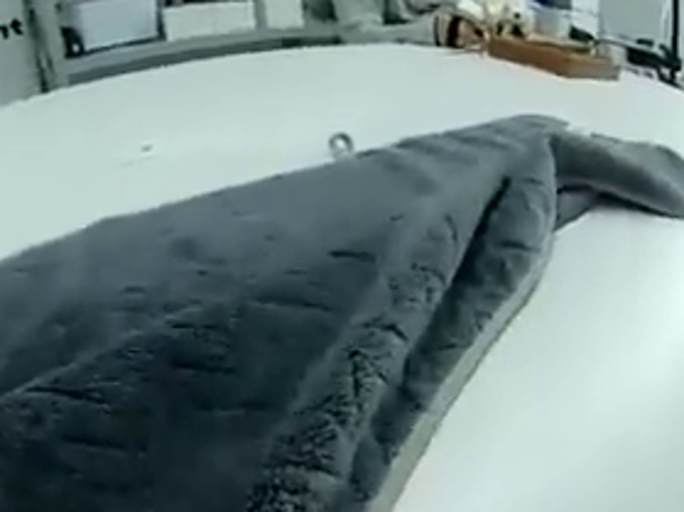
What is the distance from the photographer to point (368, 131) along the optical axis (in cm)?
52.2

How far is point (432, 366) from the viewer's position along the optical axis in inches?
7.93

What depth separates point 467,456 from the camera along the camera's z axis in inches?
6.85

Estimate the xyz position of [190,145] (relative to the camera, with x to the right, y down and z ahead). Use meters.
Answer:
(-0.140, -0.108, 0.476)

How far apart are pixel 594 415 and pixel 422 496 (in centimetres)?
9.0

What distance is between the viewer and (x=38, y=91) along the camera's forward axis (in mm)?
2186

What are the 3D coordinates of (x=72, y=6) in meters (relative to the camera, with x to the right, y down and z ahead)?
(-1.076, -1.152, 1.871)

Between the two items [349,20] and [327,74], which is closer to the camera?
[327,74]

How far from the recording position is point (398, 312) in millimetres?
197

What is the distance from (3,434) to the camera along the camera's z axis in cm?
13.2

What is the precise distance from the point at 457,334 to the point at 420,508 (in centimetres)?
8.4

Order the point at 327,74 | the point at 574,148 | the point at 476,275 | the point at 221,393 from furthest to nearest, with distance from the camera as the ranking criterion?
the point at 327,74, the point at 574,148, the point at 476,275, the point at 221,393

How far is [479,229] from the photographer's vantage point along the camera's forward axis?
11.07 inches

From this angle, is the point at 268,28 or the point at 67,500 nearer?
the point at 67,500

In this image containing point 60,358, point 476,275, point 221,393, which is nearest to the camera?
point 221,393

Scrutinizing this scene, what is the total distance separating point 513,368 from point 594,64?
4.096 feet

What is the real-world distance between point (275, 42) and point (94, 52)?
1115mm

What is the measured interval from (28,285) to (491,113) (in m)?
0.573

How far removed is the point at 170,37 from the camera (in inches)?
84.33

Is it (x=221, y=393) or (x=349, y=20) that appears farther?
(x=349, y=20)

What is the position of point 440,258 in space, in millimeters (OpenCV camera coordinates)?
(44, 0, 233)

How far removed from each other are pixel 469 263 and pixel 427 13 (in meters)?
1.512

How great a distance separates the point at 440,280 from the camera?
0.224 meters
